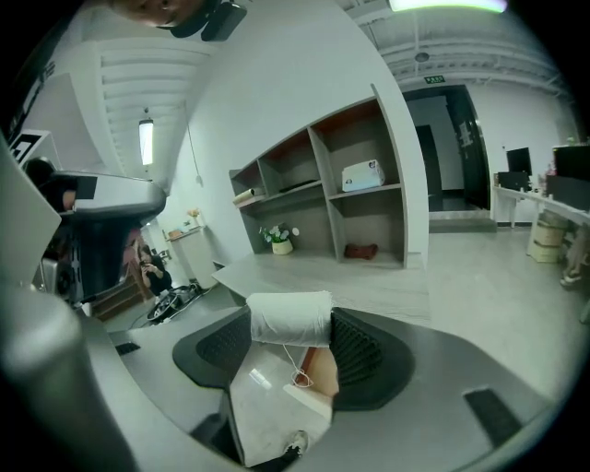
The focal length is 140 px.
Find the distance between the point at (226, 233) and the camera.
A: 27.2 in B: 103.9 in C: 13.9 in D: 53.2 in
D
Tell me how far into the scene the small flower pot located at (279, 241) sits, measured from the camera.
A: 8.6 in B: 30.2 in C: 16.1 in
B
The desk located at (350, 277) and the point at (307, 306): which of them is farther from the lens?
A: the desk located at (350, 277) B: the point at (307, 306)
A
